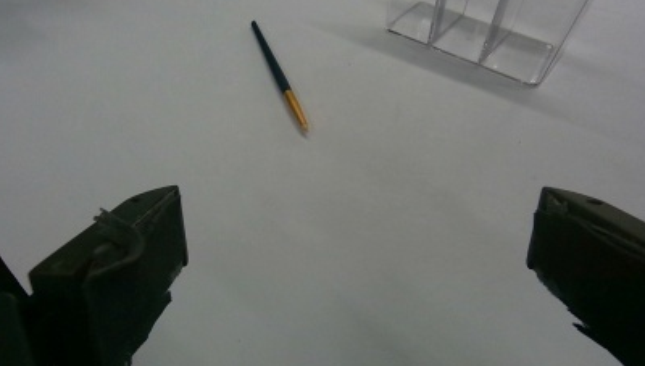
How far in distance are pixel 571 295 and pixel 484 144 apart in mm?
157

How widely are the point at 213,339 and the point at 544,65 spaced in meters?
0.261

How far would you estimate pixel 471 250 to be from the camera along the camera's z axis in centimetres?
17.7

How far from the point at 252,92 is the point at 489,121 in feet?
0.542

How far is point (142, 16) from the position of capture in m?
0.330

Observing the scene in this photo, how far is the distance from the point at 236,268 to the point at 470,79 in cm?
20.5

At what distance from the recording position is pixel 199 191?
8.21 inches

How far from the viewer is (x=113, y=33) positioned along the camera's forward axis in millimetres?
316

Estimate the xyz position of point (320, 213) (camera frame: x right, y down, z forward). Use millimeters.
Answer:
(-1, 17, 195)

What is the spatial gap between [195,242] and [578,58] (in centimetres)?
29.7

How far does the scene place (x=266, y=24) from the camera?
0.310 m

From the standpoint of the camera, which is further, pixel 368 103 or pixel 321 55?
pixel 321 55

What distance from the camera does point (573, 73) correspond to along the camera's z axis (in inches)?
9.89

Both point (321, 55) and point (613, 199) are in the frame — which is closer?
point (613, 199)

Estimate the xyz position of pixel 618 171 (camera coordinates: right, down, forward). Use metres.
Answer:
(0.170, -0.006, 0.200)

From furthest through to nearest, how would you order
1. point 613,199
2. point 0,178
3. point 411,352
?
point 0,178, point 613,199, point 411,352

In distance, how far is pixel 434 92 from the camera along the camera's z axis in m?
0.246

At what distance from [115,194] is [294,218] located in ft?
0.366

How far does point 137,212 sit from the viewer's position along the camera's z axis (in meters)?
0.074

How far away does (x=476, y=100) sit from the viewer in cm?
23.9

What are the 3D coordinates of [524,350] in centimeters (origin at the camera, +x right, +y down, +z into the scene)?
(8.7, 7.2, 15.0)

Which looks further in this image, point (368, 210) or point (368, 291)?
point (368, 210)

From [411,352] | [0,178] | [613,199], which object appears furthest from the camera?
[0,178]
